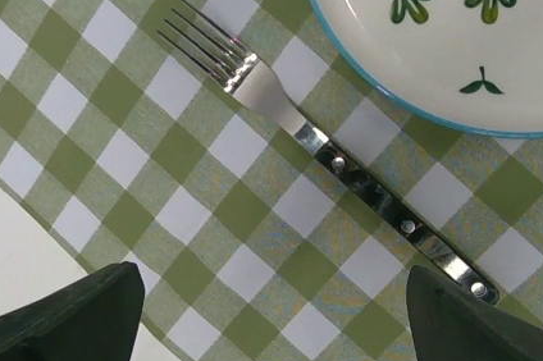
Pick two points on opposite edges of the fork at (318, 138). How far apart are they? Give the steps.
Physical size ≈ 21.8 cm
Edges: (171, 14), (497, 289)
Apparent size = √((497 - 171)² + (289 - 14)²) = 426 px
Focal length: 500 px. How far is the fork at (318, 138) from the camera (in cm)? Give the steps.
Distance = focal length × physical size / apparent size = 500 × 21.8 / 426 = 25.6 cm
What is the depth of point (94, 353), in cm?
11.4
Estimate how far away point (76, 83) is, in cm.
28.1
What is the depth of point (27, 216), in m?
0.302
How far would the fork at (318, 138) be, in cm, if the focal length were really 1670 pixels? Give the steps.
Distance = focal length × physical size / apparent size = 1670 × 21.8 / 426 = 85.5 cm
